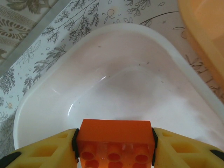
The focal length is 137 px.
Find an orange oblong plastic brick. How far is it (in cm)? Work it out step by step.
Pixel: (114, 134)
Edge pixels: (77, 143), (154, 143)
Apparent size = 154 - 77 = 77 px
Physical size ≈ 4.5 cm
Distance = focal length × physical size / apparent size = 137 × 4.5 / 77 = 8.0 cm
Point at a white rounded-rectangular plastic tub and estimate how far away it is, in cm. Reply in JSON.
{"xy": [52, 94], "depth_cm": 13.9}
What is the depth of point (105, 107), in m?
0.161
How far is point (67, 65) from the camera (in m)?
0.114
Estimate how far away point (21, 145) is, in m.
0.132
